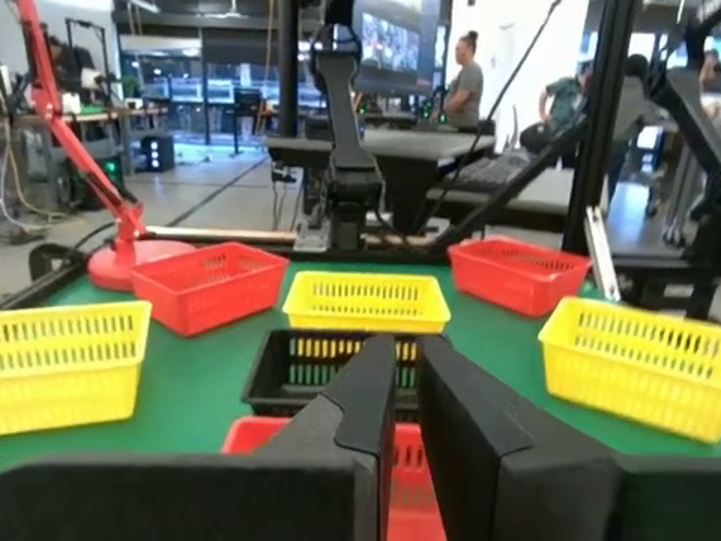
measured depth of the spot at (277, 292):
0.58 metres.
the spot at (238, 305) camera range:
0.54 metres.
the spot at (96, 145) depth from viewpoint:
5.04 metres.
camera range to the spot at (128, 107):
5.32 metres.
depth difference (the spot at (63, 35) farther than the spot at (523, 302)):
4.50 metres.
